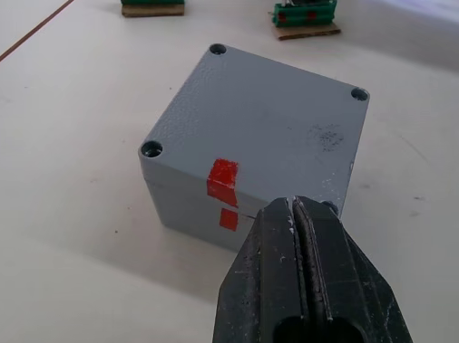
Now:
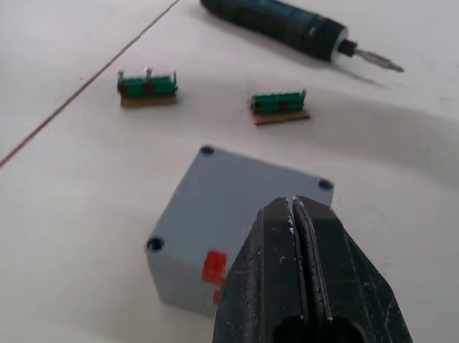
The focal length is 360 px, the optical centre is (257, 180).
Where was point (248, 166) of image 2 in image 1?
[267, 68]
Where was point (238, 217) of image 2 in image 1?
[253, 124]
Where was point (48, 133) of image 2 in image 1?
[39, 40]
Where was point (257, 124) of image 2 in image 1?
[280, 38]
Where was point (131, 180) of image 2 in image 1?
[132, 94]
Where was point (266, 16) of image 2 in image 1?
out of view
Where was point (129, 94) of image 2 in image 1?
[130, 0]
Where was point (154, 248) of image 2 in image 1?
[150, 155]
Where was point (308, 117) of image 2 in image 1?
[339, 31]
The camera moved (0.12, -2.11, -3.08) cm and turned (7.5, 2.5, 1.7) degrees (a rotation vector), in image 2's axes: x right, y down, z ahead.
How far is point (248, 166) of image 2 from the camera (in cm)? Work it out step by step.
Same point in image 1: (267, 68)
Lens distortion: small
With the camera's turn undone = (267, 68) rotated by (-7.5, -2.5, -1.7) degrees = (249, 118)
Disparity in y = 118 - 166 = -48 px
Pixels from centre = 118 - 180 = -62 px
Depth = (focal length * move down - pixels from centre * move ahead) / disparity = (360 * (-2.11) - (-62) * (-3.08)) / (-48) = (-759.6 - 190.96) / (-48) = -950.56 / (-48) = 19.8 cm
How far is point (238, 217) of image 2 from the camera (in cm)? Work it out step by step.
Same point in image 1: (253, 124)
Lens distortion: small
With the camera's turn undone = (253, 124) rotated by (-7.5, -2.5, -1.7) degrees = (236, 172)
Disparity in y = 172 - 217 = -45 px
Pixels from centre = 172 - 180 = -8 px
Depth = (focal length * move down - pixels from centre * move ahead) / disparity = (360 * (-2.11) - (-8) * (-3.08)) / (-45) = (-759.6 - 24.64) / (-45) = -784.24 / (-45) = 17.4 cm
